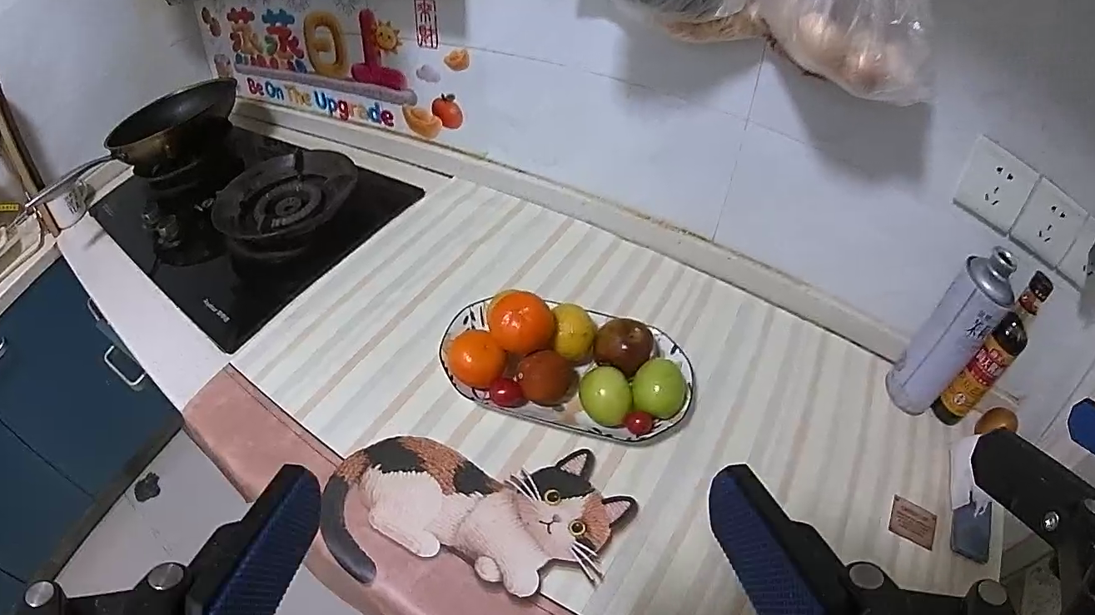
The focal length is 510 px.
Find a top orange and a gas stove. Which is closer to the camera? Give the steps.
Top orange: at (520, 323), depth ≈ 50.2 cm
Gas stove: at (228, 285), depth ≈ 66.6 cm
Compare the depths: 50.2 < 66.6
Closer to the camera: top orange
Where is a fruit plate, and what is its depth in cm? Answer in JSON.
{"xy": [566, 417], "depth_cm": 52.3}
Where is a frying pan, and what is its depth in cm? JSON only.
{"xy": [168, 131], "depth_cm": 74.1}
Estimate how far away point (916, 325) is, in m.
0.530
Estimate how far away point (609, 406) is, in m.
0.489
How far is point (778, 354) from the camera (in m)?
0.589
